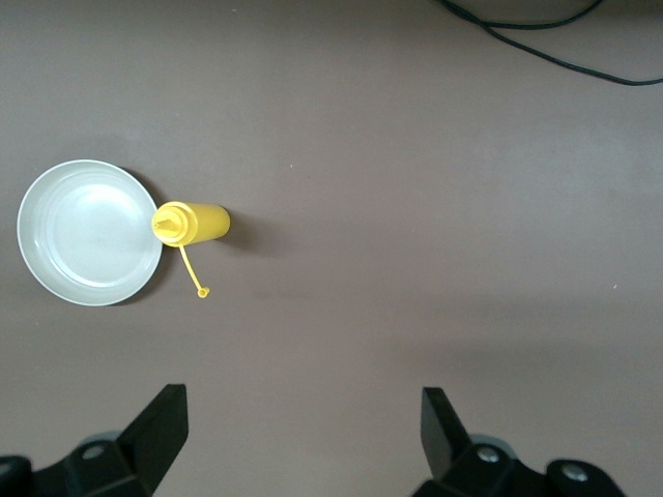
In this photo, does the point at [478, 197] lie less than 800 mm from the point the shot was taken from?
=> Yes.
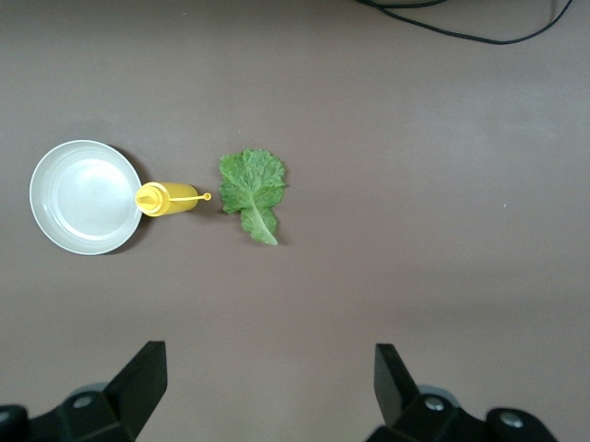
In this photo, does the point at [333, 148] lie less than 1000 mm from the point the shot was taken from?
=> Yes.
